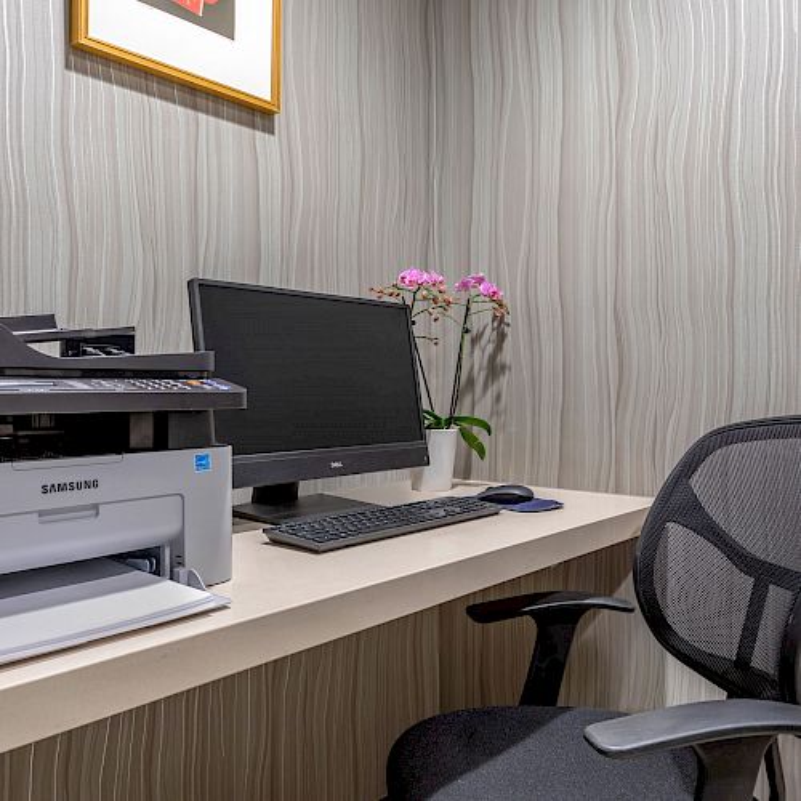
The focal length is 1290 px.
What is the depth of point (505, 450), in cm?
255.4
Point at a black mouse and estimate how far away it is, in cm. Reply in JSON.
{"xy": [507, 494], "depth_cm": 221.9}
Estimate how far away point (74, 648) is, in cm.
146.0
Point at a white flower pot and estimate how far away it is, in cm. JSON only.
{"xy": [438, 462], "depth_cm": 238.0}
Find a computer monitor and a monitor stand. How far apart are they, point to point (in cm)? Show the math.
Computer monitor: at (311, 388), depth ≈ 209.1 cm
Monitor stand: at (292, 503), depth ≈ 212.3 cm
Gap across the image ≈ 19.2 cm
Depth gap = 212.3 - 209.1 = 3.2 cm
Total distance = √(gap across the image² + depth gap²) = √(19.2² + 3.2²) = 19.5 cm
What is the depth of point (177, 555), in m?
1.64
